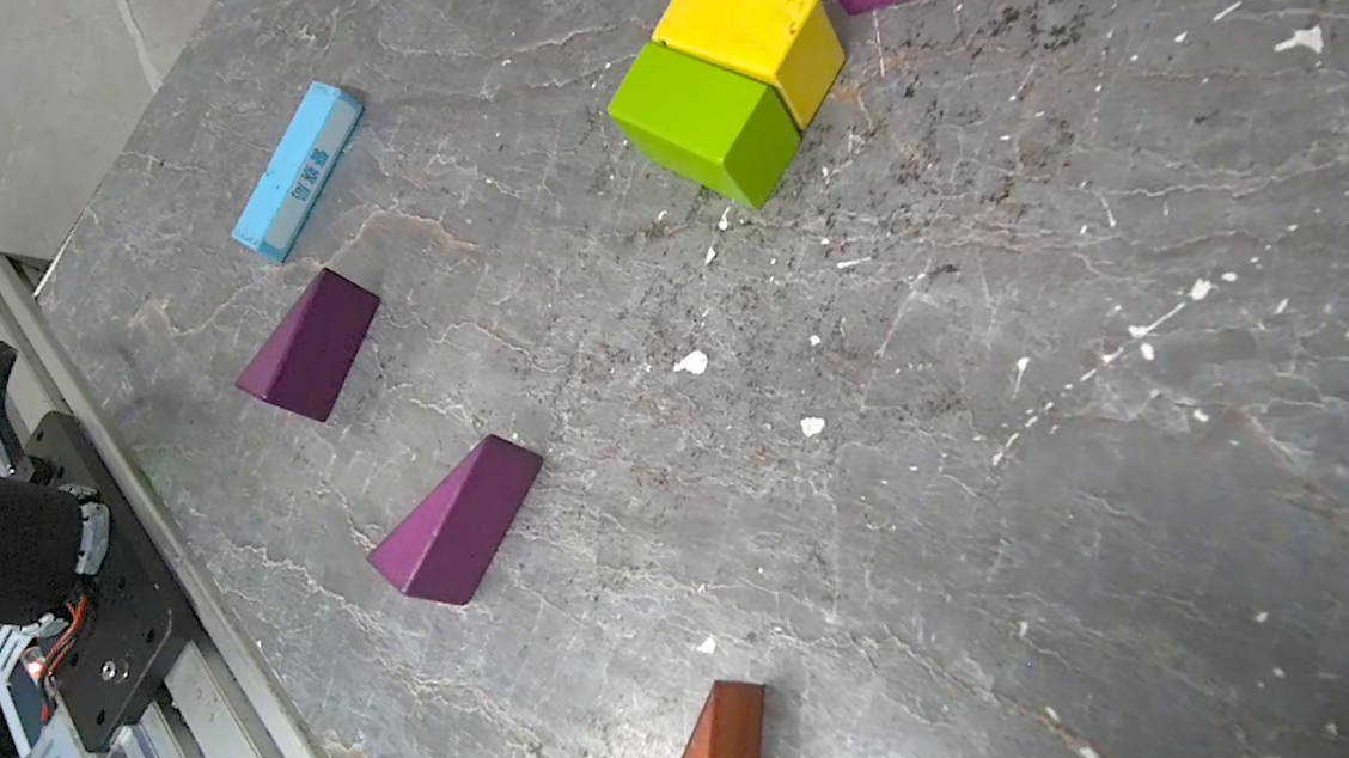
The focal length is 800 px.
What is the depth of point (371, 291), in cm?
36.6
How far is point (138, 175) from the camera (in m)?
0.496
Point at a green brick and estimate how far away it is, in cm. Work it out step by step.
Pixel: (703, 121)
Edge pixels: (623, 83), (790, 161)
Apparent size = √((790 − 623)² + (161 − 83)²) = 184 px
Actual size ≈ 6.6 cm
Depth = focal length × actual size ÷ apparent size = 800 × 6.6 ÷ 184 = 28.7 cm
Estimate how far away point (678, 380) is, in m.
0.280
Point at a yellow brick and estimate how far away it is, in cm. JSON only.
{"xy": [751, 26], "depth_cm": 26.9}
